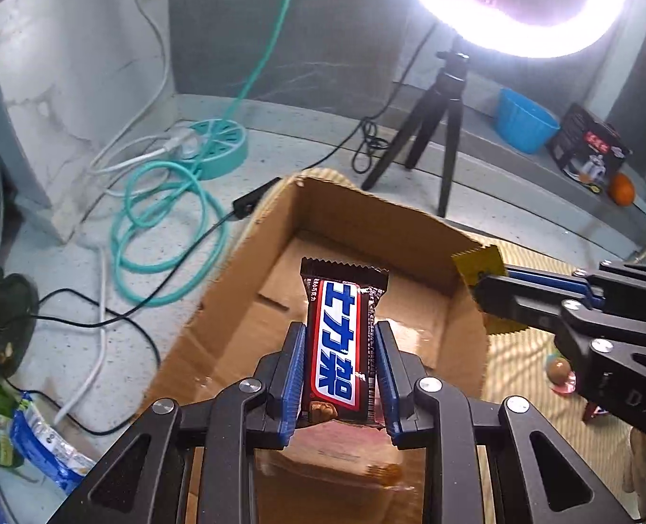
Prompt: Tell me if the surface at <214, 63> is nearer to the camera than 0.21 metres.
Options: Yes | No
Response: No

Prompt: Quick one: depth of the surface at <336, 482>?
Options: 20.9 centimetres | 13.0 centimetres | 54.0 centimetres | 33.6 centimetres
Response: 13.0 centimetres

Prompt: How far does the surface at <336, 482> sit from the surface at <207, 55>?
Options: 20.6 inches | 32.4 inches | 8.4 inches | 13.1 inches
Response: 20.6 inches

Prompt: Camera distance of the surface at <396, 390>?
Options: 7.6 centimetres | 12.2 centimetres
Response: 7.6 centimetres

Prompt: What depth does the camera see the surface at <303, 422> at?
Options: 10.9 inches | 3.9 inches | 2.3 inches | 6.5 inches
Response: 3.9 inches

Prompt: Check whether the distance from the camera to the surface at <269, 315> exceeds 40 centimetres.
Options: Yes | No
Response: No

